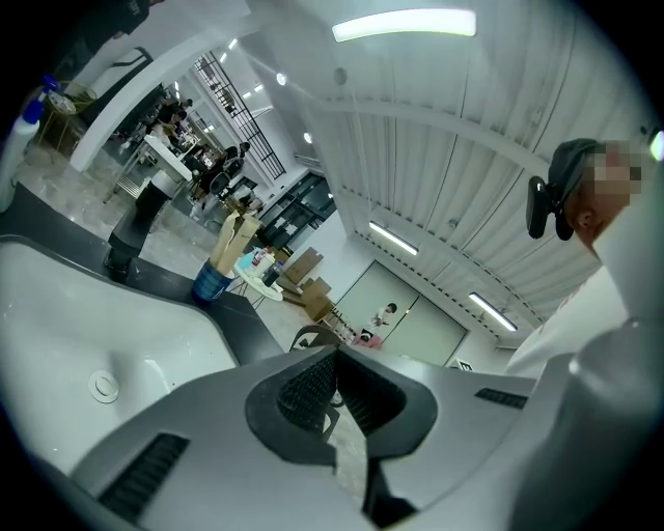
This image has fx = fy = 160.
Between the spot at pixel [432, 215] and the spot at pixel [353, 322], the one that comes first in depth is the spot at pixel [432, 215].
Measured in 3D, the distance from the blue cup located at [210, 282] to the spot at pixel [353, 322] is 4.41 metres.
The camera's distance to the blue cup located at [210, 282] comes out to 0.29 metres.
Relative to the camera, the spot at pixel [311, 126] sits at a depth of 1.99 metres.
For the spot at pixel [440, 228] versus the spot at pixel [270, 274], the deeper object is the spot at pixel [440, 228].
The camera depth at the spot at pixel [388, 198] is 2.69 metres.
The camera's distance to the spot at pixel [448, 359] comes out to 3.23 metres.
